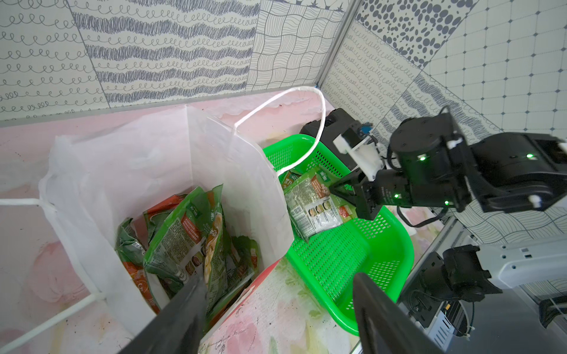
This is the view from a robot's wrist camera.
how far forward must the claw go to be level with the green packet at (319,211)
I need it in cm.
roughly 29 cm
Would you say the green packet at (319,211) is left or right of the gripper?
right
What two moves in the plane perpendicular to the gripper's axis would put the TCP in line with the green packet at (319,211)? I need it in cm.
9 cm to the right, 18 cm down
